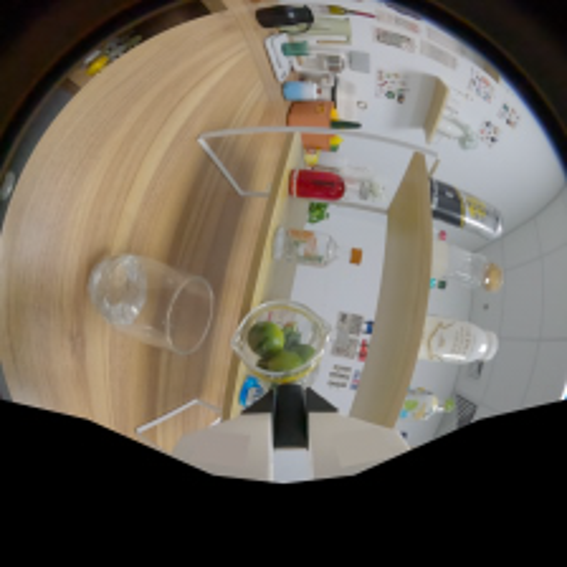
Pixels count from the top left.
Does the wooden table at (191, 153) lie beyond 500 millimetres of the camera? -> no
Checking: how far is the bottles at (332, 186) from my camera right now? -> 240 millimetres
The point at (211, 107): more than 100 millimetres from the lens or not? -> yes
